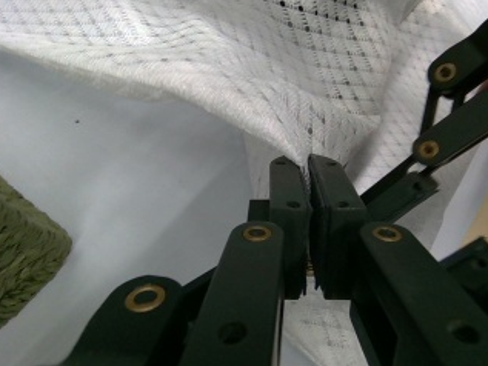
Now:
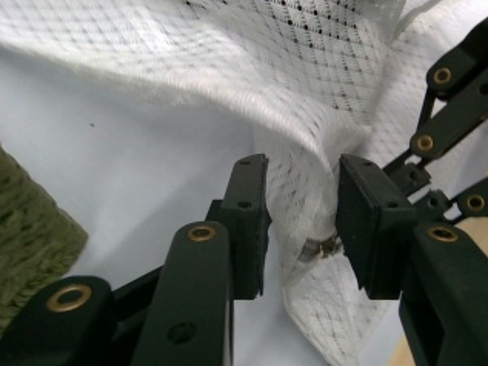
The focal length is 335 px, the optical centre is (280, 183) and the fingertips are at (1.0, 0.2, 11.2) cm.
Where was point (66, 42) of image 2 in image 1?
[40, 35]
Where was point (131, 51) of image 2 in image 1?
[107, 44]
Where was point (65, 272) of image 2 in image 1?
[50, 280]
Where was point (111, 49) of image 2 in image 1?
[86, 43]
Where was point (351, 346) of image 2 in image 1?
[351, 356]
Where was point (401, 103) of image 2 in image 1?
[410, 90]
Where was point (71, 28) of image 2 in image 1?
[47, 20]
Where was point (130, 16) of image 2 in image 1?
[109, 6]
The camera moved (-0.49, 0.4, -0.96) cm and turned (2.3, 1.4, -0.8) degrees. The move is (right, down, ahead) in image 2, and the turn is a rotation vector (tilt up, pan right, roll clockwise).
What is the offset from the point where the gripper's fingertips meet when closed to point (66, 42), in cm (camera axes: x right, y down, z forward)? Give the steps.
In image 1: (40, 35)
Lens distortion: small
With the camera's turn undone = (40, 35) rotated by (-2.3, -1.4, 0.8) degrees = (34, 45)
Shift in x = 34 - 66 = -32 px
Pixels from centre = 34 - 280 = -246 px
Depth = (focal length · move right - pixels from centre · move ahead) / shift = (335 · (-0.49) - (-246) · (-0.96)) / (-32) = (-164.15 - 236.16) / (-32) = -400.31 / (-32) = 12.5 cm
Right of the camera = (x - centre x) · depth / focal length = (66 - 280) · 12.5 / 335 = -8.0 cm
Down from the camera = (y - centre y) · depth / focal length = (42 - 183) · 12.5 / 335 = -5.3 cm
From the fingertips = (right, down, depth) - fingertips = (-8.0, -5.3, 12.5) - (1.0, 0.2, 11.2) = (-9.0, -5.5, 1.3) cm
Would closing now pinch that exact spot? no
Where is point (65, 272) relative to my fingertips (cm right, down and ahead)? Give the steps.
In image 1: (50, 280)
Lens distortion: small
With the camera's turn undone = (50, 280) rotated by (-2.3, -1.4, 0.8) degrees = (33, 293)
Shift in x = 33 - 65 = -32 px
Pixels from centre = 33 - 280 = -247 px
Depth = (focal length · move right - pixels from centre · move ahead) / shift = (335 · (-0.49) - (-247) · (-0.96)) / (-32) = (-164.15 - 237.12) / (-32) = -401.27 / (-32) = 12.5 cm
Right of the camera = (x - centre x) · depth / focal length = (65 - 280) · 12.5 / 335 = -8.0 cm
Down from the camera = (y - centre y) · depth / focal length = (272 - 183) · 12.5 / 335 = 3.3 cm
From the fingertips = (right, down, depth) - fingertips = (-8.0, 3.3, 12.5) - (1.0, 0.2, 11.2) = (-9.0, 3.1, 1.3) cm
Would closing now pinch that exact spot? no
